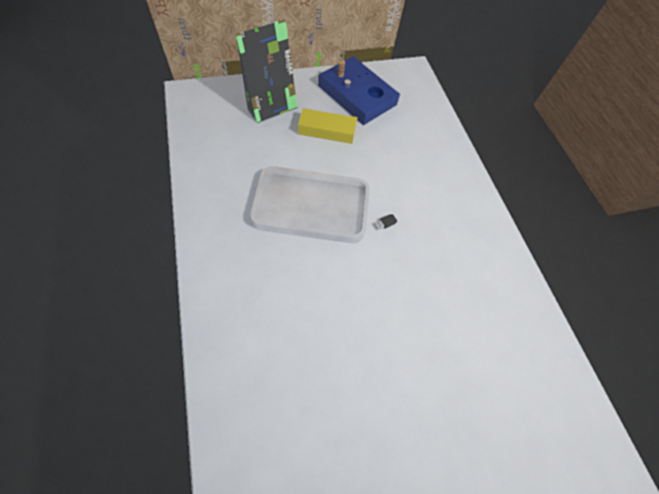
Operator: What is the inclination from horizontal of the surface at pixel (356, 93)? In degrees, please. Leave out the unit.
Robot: 0
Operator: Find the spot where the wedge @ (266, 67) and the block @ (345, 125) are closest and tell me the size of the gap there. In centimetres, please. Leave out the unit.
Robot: 2.6
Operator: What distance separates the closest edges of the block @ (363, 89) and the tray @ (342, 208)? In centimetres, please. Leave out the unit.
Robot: 13.8
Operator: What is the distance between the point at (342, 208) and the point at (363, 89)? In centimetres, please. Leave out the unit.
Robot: 26.0
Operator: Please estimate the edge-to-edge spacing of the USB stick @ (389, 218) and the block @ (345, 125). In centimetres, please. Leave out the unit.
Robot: 16.1
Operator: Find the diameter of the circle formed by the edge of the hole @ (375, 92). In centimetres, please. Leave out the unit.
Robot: 3.1
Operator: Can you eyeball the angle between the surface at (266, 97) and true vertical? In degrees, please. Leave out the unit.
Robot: 15
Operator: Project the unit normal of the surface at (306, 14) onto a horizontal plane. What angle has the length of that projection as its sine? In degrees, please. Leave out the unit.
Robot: 90
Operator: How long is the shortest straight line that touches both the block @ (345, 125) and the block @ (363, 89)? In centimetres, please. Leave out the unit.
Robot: 1.4
